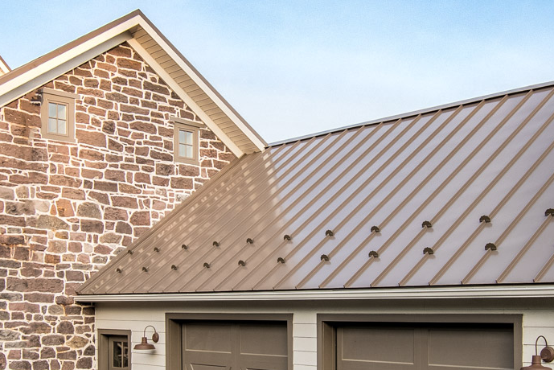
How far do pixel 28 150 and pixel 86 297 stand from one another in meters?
2.74

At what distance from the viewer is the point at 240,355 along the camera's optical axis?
1047 cm

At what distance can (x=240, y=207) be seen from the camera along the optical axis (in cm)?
1295

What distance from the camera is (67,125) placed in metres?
13.6

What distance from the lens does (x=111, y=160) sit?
14.1m

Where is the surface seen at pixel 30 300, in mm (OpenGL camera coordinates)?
(-4246, -1992, -12604)

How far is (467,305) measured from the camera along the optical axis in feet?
25.2

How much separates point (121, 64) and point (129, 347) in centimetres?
544

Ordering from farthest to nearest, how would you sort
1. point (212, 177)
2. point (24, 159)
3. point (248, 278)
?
point (212, 177), point (24, 159), point (248, 278)

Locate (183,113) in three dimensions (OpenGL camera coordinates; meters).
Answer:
(-1.91, 1.46, -15.31)

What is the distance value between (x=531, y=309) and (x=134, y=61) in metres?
9.86

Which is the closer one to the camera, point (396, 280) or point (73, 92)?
point (396, 280)

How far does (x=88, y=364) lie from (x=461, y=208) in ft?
25.0

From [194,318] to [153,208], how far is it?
3.97 meters

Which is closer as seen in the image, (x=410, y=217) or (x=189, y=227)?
(x=410, y=217)

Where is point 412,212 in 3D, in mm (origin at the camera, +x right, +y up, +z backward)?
(1755, -364, -9500)

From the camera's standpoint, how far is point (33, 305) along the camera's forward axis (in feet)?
41.5

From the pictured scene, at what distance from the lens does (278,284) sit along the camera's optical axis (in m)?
9.34

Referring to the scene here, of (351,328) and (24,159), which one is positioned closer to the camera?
(351,328)

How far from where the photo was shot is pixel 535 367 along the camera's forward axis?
22.2ft

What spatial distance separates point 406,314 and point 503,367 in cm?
122

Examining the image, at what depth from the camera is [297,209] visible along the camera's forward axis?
11486mm

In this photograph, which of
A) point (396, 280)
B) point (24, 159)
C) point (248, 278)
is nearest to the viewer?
point (396, 280)
